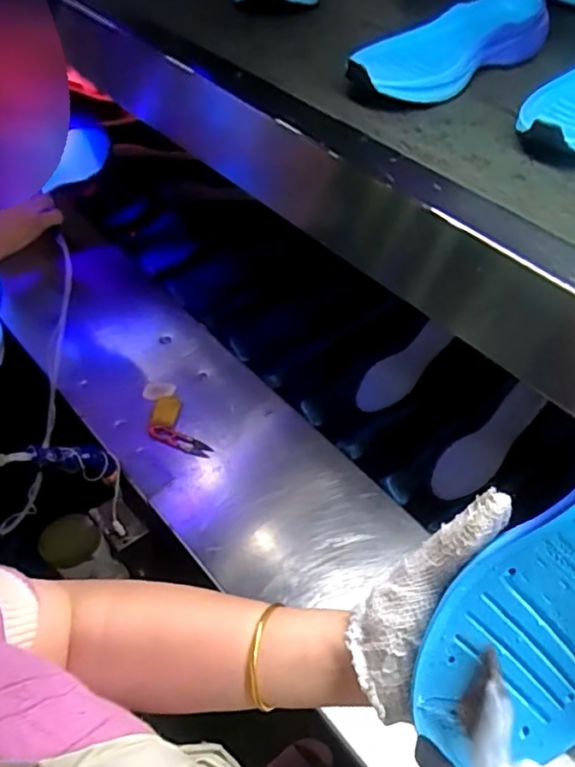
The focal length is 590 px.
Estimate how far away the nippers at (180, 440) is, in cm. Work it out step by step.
Edges: (148, 428), (211, 454)
Actual size ≈ 9.6 cm
Size in the image = √((211 − 148)² + (454 − 428)²) = 68 px
Distance from the camera = focal length × actual size ÷ size in the image = 590 × 9.6 ÷ 68 = 83.3 cm
